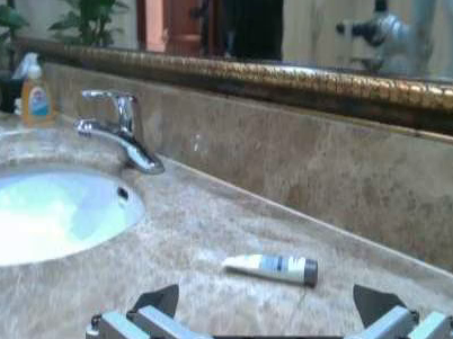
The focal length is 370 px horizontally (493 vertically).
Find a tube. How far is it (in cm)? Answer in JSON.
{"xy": [271, 268], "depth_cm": 44.1}
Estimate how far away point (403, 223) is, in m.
0.493
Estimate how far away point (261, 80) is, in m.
0.615
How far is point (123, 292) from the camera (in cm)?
41.9
